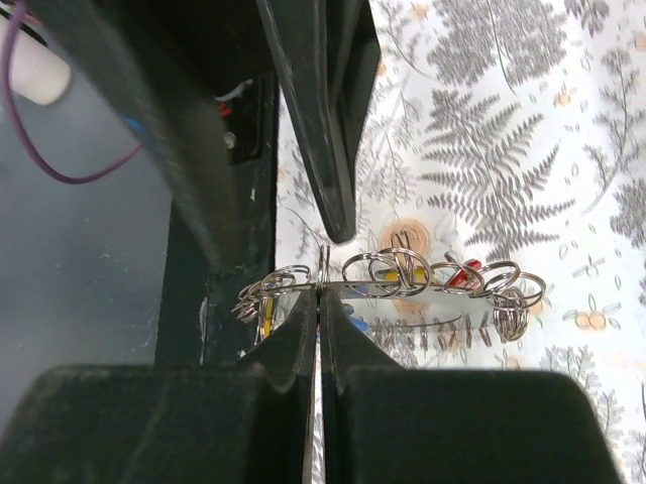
> Order the spot at pixel (358, 126) and the spot at pixel (446, 192) by distance to the camera: which is closest?
(a) the spot at pixel (446, 192)
(b) the spot at pixel (358, 126)
(b) the spot at pixel (358, 126)
> Estimate how far the spot at pixel (56, 106) lies from the spot at pixel (23, 201) in the physical scene.
(a) 229 mm
(b) 535 mm
(c) 350 mm
(d) 150 mm
(d) 150 mm
> Tell me the distance from the camera to the spot at pixel (264, 343).
(a) 377 mm
(b) 92 mm
(c) 764 mm
(d) 186 mm
(b) 92 mm
> What is the Euclidean distance between the spot at pixel (358, 126) and the spot at pixel (114, 282)?
(a) 181 mm
(b) 380 mm
(b) 380 mm
> Estimate the depth separation of the spot at pixel (23, 201) relative to the spot at pixel (114, 282).
(a) 256 mm
(b) 117 mm
(c) 53 mm
(b) 117 mm
